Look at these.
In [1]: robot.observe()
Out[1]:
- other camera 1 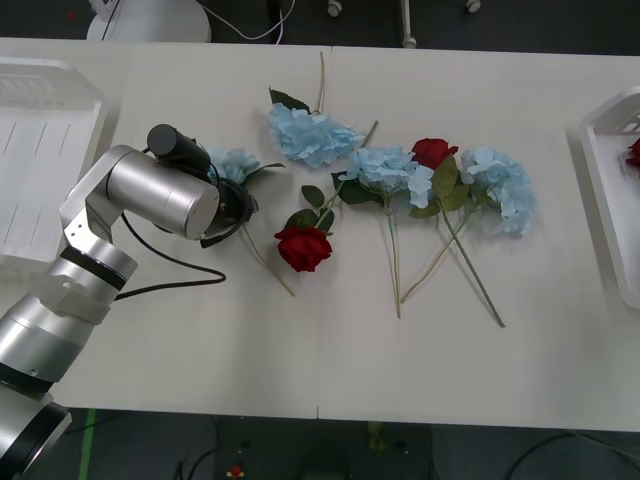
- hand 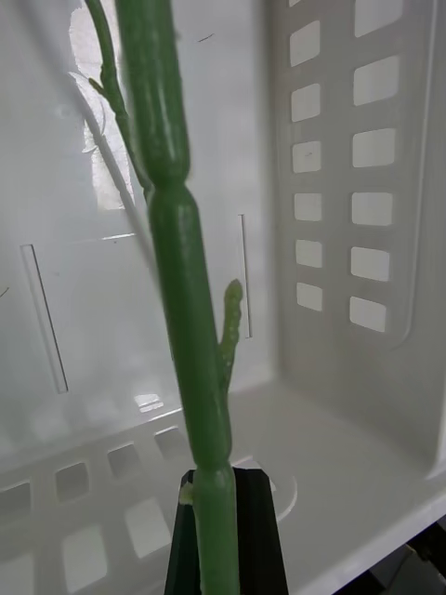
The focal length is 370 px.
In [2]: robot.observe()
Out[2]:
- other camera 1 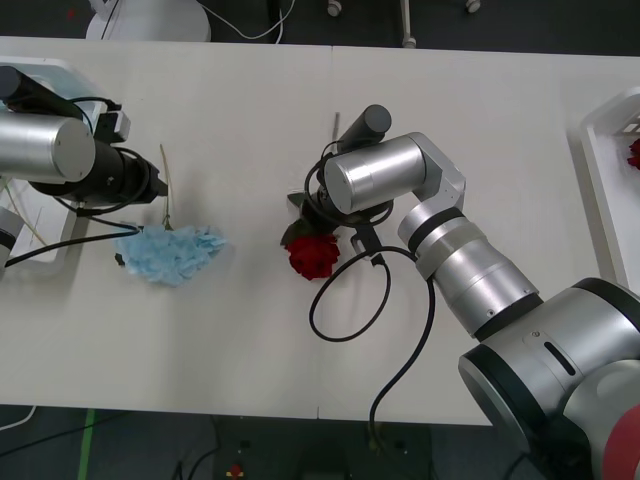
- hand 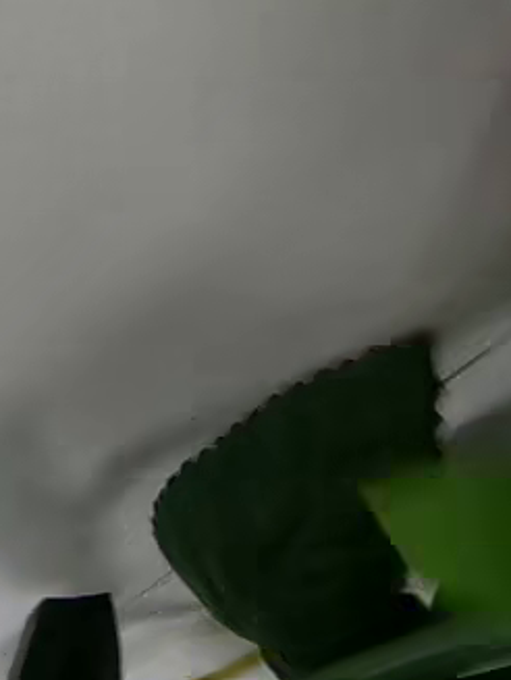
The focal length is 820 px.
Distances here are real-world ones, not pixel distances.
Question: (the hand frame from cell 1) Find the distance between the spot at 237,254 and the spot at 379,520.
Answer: 13.9 cm.

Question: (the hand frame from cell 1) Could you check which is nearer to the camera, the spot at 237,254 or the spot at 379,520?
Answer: The spot at 379,520.

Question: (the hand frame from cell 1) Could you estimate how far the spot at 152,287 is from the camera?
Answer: 19.1 cm.

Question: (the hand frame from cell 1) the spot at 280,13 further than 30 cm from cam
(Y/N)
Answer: N.

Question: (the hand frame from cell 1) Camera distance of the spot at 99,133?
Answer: 16.1 cm.

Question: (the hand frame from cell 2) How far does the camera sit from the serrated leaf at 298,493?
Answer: 9.0 cm.

